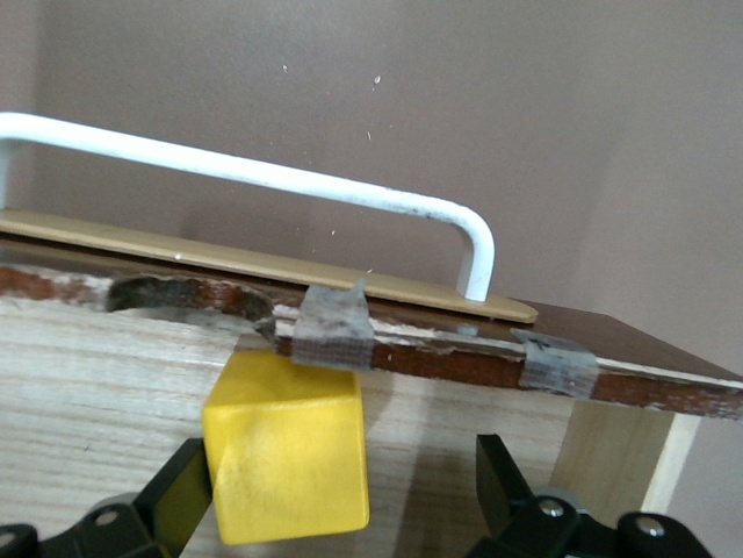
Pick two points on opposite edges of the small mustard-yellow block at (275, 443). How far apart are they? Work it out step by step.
Actual size ≈ 4.8 cm
Opposite edges: (205, 451), (365, 434)
Size in pixels = √((365 − 205)² + (451 − 434)²) = 161 px
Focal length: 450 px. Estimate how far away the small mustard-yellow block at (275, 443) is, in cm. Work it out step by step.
Distance from the camera = focal length × actual size ÷ size in pixels = 450 × 4.8 ÷ 161 = 13.4 cm
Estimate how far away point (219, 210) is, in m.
0.280
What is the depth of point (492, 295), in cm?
16.1
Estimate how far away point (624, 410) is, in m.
0.167
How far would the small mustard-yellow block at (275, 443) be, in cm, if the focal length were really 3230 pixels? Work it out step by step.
Distance from the camera = focal length × actual size ÷ size in pixels = 3230 × 4.8 ÷ 161 = 96.3 cm
